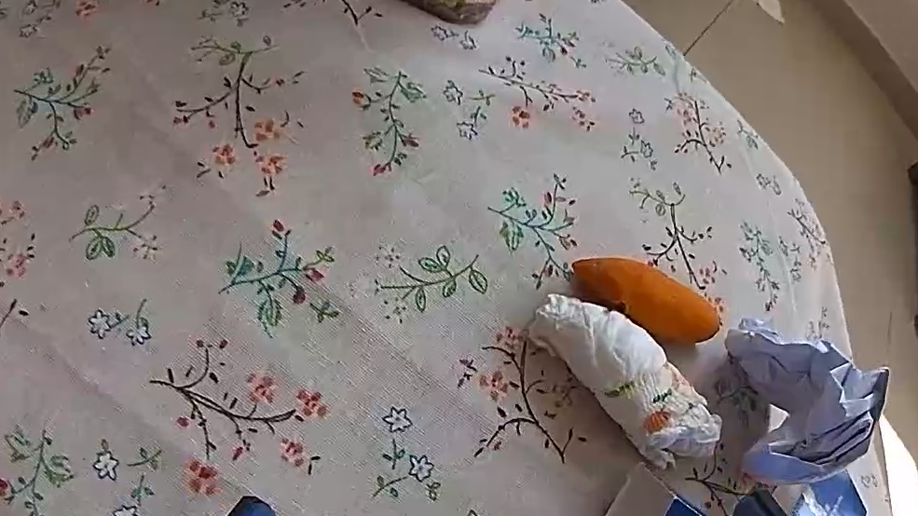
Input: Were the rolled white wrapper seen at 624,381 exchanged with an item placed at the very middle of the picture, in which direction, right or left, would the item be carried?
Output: Right.
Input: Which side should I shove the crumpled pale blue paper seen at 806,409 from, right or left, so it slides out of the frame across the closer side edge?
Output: Left.
